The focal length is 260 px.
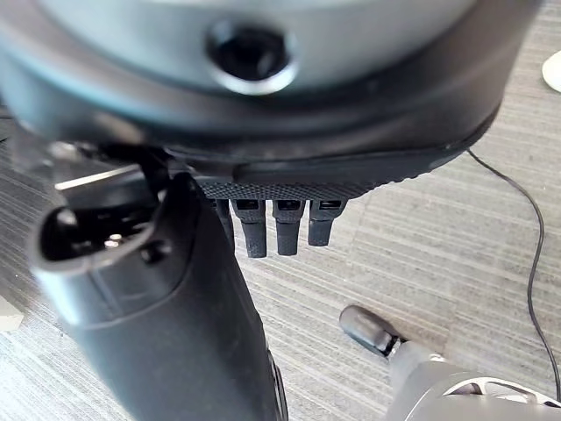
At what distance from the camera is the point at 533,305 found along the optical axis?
0.518 metres

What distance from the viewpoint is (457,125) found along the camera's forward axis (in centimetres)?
6.7

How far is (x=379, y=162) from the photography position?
7.2 cm

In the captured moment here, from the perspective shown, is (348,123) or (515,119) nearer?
(348,123)

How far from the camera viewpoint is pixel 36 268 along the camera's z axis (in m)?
0.050

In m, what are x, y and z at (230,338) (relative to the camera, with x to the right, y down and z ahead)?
(-0.013, 0.032, 0.071)

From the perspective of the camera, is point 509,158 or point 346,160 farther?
point 509,158

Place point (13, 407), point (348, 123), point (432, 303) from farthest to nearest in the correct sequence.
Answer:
point (13, 407), point (432, 303), point (348, 123)

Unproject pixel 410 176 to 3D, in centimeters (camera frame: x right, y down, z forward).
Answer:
(3.9, -1.3, 7.8)

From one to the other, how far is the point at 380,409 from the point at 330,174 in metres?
0.684

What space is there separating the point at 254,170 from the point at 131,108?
0.033 m

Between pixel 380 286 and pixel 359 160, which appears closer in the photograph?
pixel 359 160

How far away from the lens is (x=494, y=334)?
521 mm

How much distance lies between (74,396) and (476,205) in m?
1.241

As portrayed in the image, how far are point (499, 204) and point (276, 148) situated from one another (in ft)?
2.290

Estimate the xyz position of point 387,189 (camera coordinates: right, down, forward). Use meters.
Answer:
(0.259, -0.072, 0.635)

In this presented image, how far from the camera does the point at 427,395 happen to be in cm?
24.0

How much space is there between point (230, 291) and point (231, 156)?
3.5 cm

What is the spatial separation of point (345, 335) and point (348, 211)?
0.294m

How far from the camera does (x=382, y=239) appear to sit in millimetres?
614

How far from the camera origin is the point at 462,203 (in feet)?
1.926

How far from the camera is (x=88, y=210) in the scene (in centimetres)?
5.7

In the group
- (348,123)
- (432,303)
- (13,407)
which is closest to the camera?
(348,123)
